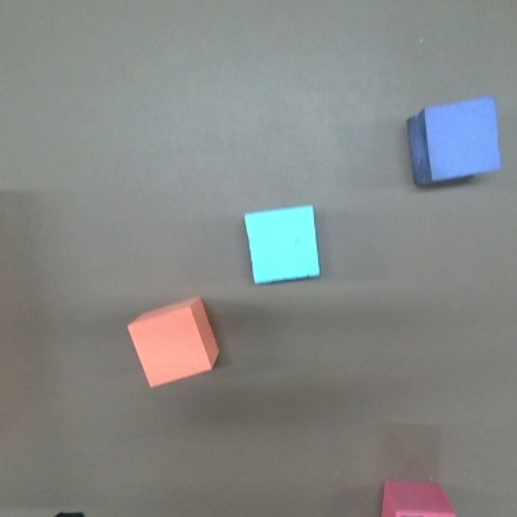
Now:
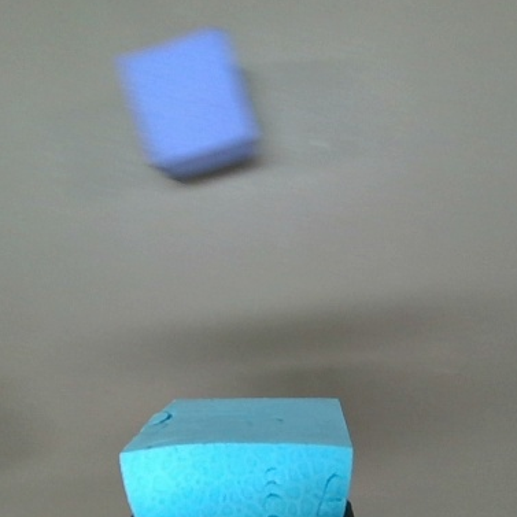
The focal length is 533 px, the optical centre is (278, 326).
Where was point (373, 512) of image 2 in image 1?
[509, 436]
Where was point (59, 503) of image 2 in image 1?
[291, 403]
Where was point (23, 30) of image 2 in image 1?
[335, 69]
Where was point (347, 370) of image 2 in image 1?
[511, 333]
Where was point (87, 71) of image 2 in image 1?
[373, 103]
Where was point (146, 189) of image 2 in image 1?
[397, 190]
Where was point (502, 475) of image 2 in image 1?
out of view
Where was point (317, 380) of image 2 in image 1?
[489, 337]
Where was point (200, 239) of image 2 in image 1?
[428, 229]
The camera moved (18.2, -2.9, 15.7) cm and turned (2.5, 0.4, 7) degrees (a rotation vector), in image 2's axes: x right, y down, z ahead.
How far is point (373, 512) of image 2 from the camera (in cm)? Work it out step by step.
In image 1: (509, 436)
Lens distortion: small
Corrected for the turn = (509, 436) rotated by (-2.5, -0.4, -7) degrees = (520, 431)
Shift in x = 520 - 373 = 147 px
Pixels from centre = 520 - 278 = 242 px
Depth = (focal length * move right - pixels from centre * move ahead) / shift = (533 * 18.2 - 242 * 15.7) / 147 = (9700.6 - 3799.4) / 147 = 5901.2 / 147 = 40.1 cm
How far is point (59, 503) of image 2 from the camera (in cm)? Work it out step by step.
In image 1: (291, 403)
Lens distortion: small
Corrected for the turn = (291, 403) rotated by (-2.5, -0.4, -7) degrees = (298, 425)
Shift in x = 298 - 59 = 239 px
Pixels from centre = 298 - 278 = 20 px
Depth = (focal length * move right - pixels from centre * move ahead) / shift = (533 * 18.2 - 20 * 15.7) / 239 = (9700.6 - 314) / 239 = 9386.6 / 239 = 39.3 cm
